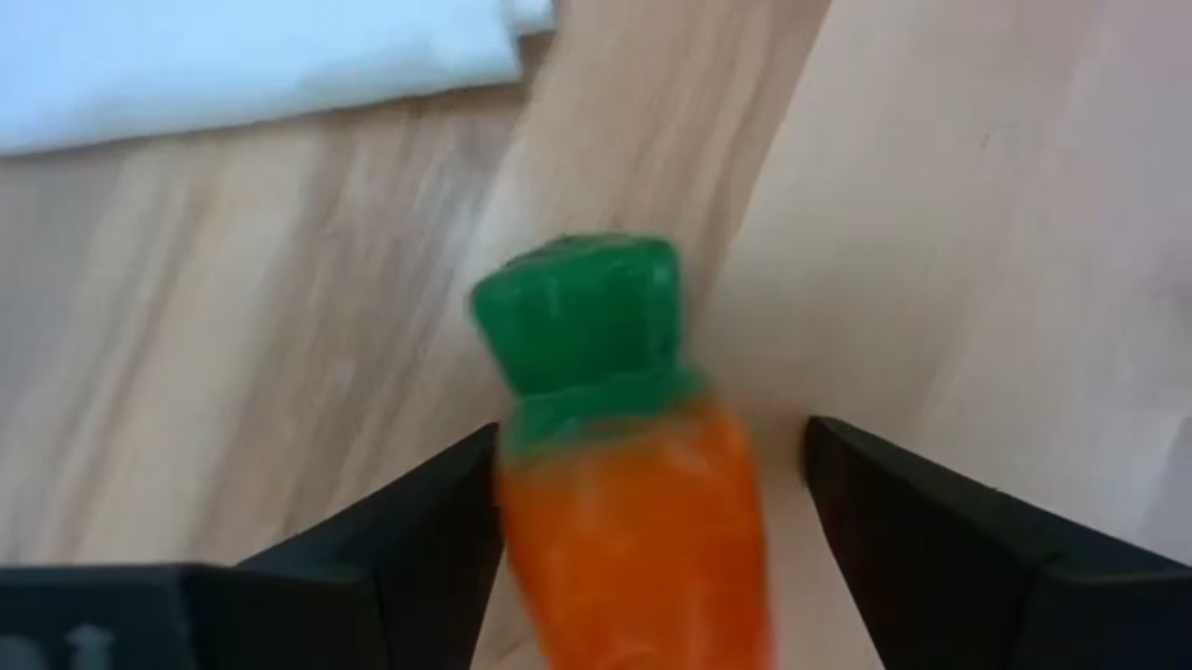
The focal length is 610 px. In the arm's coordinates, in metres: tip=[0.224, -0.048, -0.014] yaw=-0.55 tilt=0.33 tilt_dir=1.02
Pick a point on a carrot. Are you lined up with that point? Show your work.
Carrot: pixel (626, 494)
Going straight down, the gripper lands at: (657, 446)
Error right in the picture ≈ -0.007 m
Error up in the picture ≈ -0.001 m
Picture right, in the arm's axes = (cos(yaw), sin(yaw)) = (cos(-0.55), sin(-0.55)) = (0.853, -0.523)
Picture up, in the arm's axes = (-sin(yaw), cos(yaw)) = (0.523, 0.853)
Move = error right × picture right + error up × picture up = -0.007 × (0.853, -0.523) + (-0.001) × (0.523, 0.853) = (-0.006, 0.003) m
New position = tip + move = (0.224, -0.048) + (-0.006, 0.003) = (0.218, -0.045) m
Length of the move = √((-0.006)² + 0.003²) = 0.007 m
Lined up (within 0.02 m)? 0.007 < 0.02, so yes
